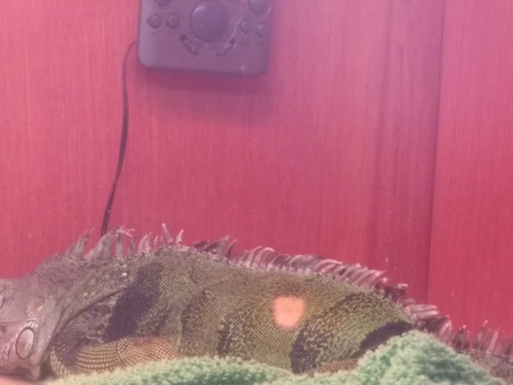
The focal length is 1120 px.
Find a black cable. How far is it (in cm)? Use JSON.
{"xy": [123, 139], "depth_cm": 85.6}
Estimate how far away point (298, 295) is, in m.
0.771
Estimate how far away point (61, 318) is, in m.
0.817
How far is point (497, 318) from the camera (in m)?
0.829
